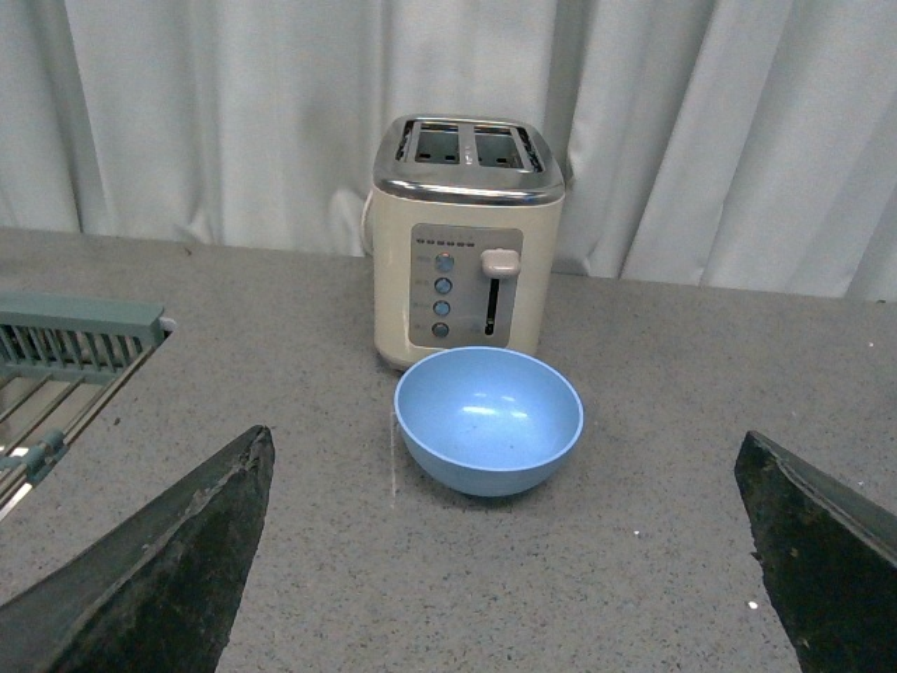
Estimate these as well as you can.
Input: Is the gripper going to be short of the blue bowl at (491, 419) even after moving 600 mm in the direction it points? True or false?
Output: false
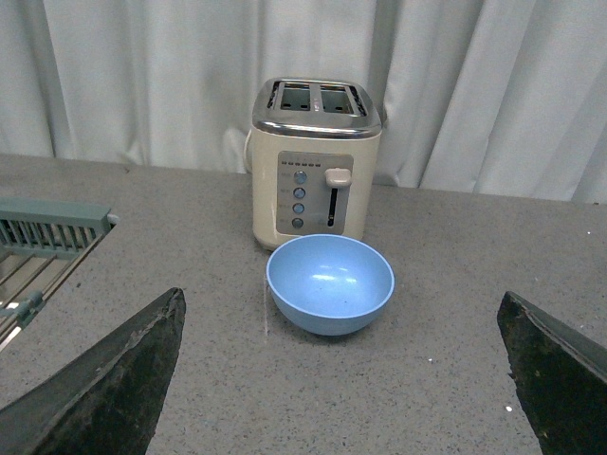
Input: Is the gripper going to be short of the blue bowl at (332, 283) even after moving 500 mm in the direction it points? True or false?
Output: false
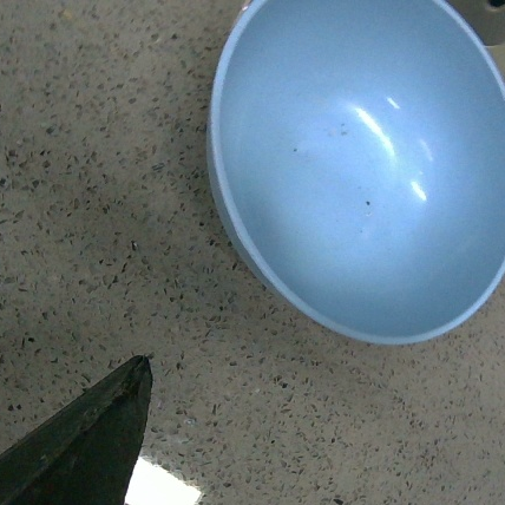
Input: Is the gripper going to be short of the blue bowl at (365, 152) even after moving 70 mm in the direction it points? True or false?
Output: true
